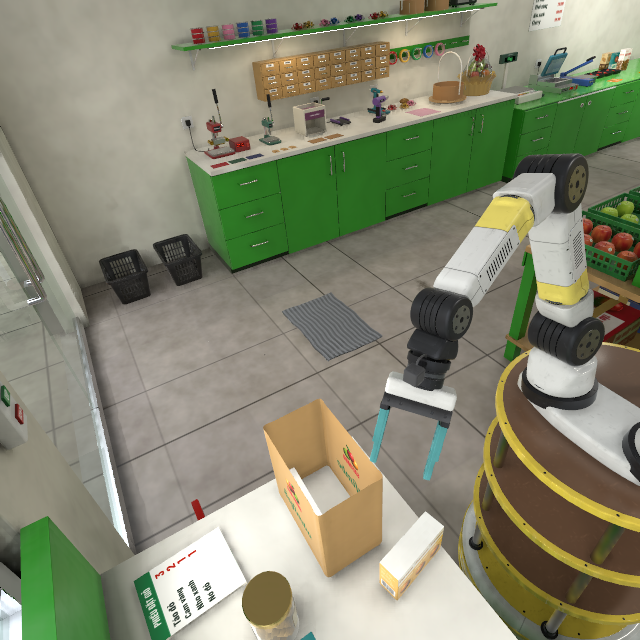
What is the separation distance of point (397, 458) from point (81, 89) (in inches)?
120.29

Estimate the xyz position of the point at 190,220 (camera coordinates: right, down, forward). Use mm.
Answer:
(-1106, -850, 3724)

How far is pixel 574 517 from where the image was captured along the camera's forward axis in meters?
1.106

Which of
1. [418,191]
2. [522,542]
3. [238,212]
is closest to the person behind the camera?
[522,542]

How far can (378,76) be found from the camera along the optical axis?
3769 millimetres

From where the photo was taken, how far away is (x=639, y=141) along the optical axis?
5249mm

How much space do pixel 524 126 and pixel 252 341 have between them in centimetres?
340.5

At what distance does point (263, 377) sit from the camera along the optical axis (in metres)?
2.561

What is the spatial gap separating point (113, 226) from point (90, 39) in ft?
4.096

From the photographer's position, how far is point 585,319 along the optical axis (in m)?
0.964

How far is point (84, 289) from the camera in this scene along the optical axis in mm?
3537

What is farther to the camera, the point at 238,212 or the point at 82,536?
the point at 238,212

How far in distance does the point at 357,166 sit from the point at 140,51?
1738mm

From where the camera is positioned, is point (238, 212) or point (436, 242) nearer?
point (238, 212)

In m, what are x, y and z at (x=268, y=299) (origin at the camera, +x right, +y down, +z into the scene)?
(-0.378, -0.151, 3.205)

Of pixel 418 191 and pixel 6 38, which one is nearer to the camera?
pixel 6 38

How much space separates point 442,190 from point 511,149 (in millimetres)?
896

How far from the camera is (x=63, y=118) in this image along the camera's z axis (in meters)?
2.935

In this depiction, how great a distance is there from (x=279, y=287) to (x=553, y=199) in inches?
104.89

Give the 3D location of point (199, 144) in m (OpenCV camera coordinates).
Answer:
(-0.955, -1.391, 3.456)

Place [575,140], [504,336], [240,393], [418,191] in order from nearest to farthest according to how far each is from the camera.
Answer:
[240,393]
[504,336]
[418,191]
[575,140]

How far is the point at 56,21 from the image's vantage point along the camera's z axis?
2.679 metres

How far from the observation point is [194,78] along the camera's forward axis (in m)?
3.210
